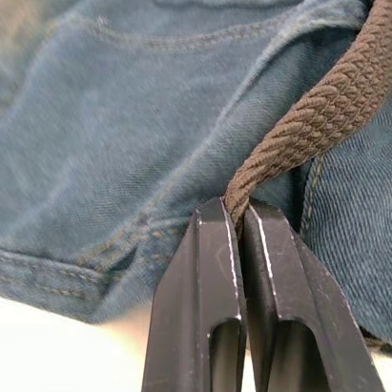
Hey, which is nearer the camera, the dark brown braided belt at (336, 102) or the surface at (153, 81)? The dark brown braided belt at (336, 102).
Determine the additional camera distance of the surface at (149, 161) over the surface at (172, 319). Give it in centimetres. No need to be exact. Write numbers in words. Eight centimetres.
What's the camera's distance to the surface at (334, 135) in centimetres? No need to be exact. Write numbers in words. Ten centimetres.
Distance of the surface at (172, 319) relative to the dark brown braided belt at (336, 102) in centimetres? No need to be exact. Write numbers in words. Seven centimetres.
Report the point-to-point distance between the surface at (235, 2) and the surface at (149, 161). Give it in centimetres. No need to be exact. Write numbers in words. Eleven centimetres.
